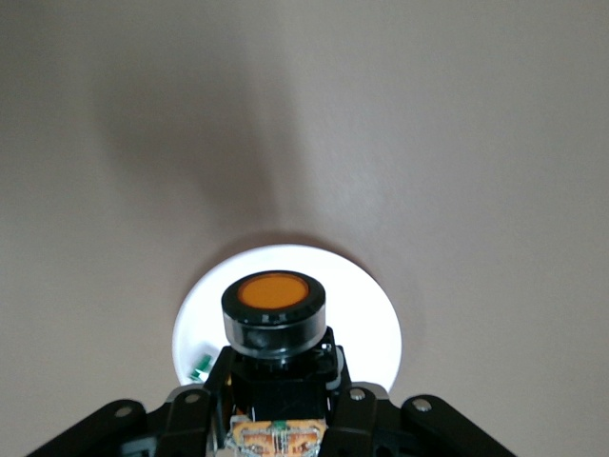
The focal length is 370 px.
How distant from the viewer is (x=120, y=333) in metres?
0.307

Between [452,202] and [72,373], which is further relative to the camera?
[72,373]

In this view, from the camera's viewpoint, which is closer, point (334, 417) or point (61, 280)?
point (334, 417)

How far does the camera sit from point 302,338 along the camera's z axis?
0.118 metres

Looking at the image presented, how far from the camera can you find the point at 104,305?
0.982 ft

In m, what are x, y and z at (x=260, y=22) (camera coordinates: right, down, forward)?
(-0.032, -0.143, 0.251)

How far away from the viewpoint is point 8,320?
29.9 cm

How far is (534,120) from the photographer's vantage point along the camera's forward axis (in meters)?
0.275

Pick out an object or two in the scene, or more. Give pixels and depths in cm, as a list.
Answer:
- switch (275,302): 12.2 cm
- plate (370,319): 30.4 cm

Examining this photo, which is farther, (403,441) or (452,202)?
(452,202)

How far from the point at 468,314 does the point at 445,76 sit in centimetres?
19.5

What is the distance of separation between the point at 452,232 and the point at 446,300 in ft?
0.195

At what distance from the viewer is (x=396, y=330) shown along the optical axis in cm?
29.9

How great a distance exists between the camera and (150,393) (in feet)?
1.058

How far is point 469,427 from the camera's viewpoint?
98 mm

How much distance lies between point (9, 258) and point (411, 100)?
1.087 ft

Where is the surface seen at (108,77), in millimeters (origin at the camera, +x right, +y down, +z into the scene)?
(-139, -107, 256)

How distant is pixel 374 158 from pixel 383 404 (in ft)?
0.645
